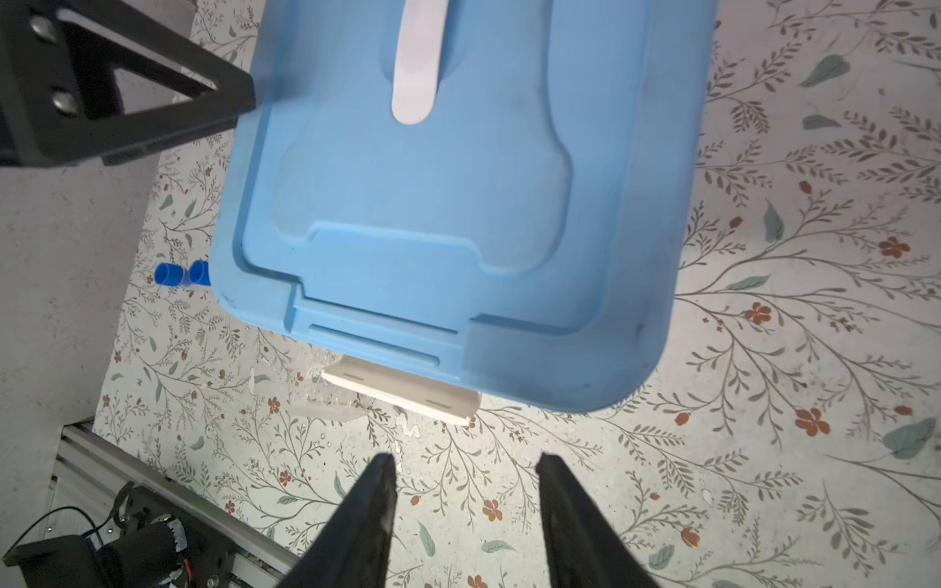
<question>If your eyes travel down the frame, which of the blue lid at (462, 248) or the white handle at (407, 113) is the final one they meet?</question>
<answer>The blue lid.</answer>
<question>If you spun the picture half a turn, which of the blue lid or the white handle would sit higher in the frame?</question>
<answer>The blue lid.</answer>
